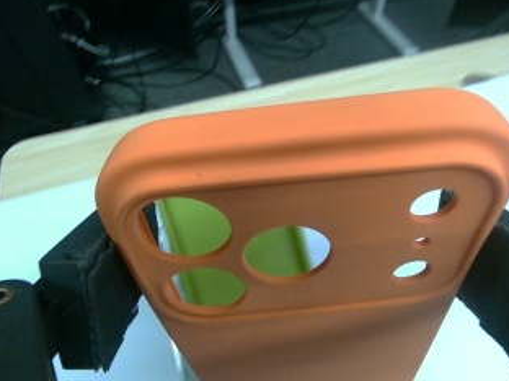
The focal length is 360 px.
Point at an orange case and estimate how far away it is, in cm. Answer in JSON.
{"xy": [325, 165], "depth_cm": 5.6}
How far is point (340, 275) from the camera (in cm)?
7.6
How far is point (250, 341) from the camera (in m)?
0.090
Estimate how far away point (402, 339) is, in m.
0.093
